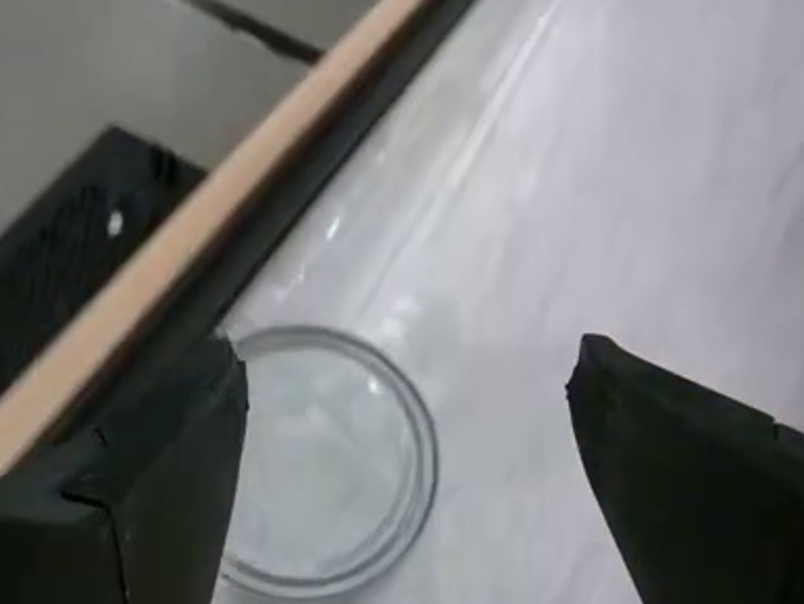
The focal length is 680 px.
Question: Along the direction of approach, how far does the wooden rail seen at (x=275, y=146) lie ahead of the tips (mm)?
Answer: approximately 204 millimetres

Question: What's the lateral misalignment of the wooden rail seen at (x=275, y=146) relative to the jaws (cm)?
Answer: left: 4 centimetres

